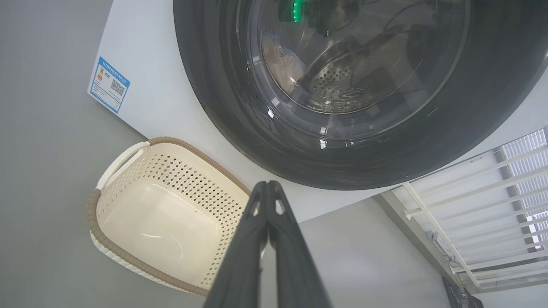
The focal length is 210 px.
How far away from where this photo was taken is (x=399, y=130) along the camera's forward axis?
326mm

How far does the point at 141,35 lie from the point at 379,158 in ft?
1.453

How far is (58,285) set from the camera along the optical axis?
0.953 feet

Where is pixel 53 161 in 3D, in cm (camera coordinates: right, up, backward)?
(-39.3, -2.3, -36.2)

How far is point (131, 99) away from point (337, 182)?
1.452 feet

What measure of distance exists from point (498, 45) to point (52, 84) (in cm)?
75.6

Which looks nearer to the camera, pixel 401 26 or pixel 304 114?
pixel 401 26

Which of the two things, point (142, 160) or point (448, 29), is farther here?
point (142, 160)

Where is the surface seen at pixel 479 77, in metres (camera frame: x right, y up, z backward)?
(0.268, 0.093, -0.257)

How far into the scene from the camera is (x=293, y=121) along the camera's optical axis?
371mm

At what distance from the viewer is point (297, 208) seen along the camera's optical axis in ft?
1.726

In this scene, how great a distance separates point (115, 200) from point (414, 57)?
21.77 inches

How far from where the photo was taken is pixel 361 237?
1006mm

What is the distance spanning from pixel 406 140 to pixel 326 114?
0.430ft

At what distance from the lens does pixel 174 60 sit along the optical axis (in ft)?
1.148

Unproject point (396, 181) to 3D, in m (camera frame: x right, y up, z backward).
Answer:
(0.216, -0.057, -0.360)

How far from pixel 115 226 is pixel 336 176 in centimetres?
42.3

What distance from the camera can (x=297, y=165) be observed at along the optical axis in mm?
381

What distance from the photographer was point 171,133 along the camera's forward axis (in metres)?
0.457

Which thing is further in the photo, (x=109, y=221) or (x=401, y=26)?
(x=109, y=221)

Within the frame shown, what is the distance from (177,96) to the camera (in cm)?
39.6
